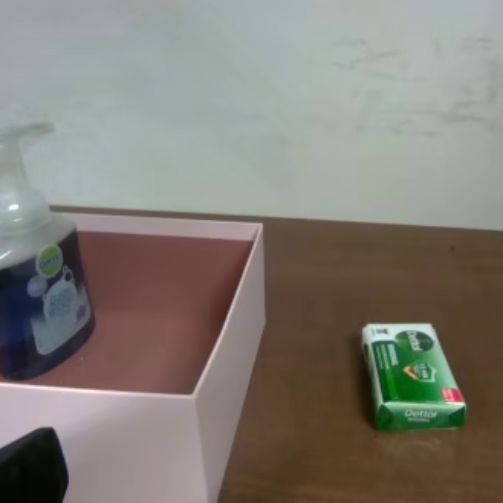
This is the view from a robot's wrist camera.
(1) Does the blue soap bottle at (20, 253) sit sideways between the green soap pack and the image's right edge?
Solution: No.
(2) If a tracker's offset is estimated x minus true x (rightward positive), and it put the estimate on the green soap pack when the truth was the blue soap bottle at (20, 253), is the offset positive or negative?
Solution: Positive.
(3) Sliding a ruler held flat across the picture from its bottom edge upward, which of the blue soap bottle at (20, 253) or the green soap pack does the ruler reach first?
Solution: The green soap pack.
